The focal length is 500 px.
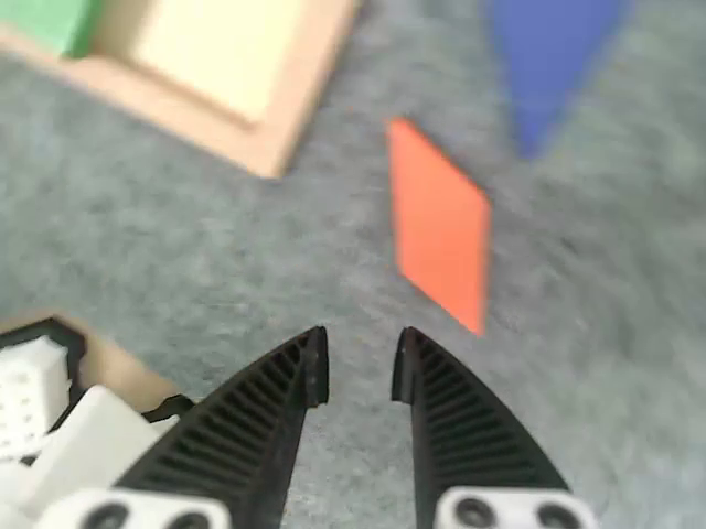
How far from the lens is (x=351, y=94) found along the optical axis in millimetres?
144

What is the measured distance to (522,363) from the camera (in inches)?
7.23

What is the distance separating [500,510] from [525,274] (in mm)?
107

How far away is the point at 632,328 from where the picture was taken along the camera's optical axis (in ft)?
0.582

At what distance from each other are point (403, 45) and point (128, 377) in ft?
0.501

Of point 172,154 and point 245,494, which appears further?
point 172,154

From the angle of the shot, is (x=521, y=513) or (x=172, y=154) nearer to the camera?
(x=521, y=513)

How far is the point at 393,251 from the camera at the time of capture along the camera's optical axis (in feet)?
0.541

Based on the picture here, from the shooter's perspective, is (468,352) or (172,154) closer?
(172,154)

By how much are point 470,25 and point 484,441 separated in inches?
4.26

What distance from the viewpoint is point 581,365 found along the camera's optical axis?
184 mm

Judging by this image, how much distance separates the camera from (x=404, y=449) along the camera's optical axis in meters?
0.202

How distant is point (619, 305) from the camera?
17.3 centimetres

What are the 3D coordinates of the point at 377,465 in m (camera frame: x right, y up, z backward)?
(0.006, -0.083, -0.206)

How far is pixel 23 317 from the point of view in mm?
177

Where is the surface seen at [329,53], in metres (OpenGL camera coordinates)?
(-0.009, 0.056, -0.132)

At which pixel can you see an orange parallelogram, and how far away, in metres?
[441,226], 0.154 metres

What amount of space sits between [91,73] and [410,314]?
121 millimetres
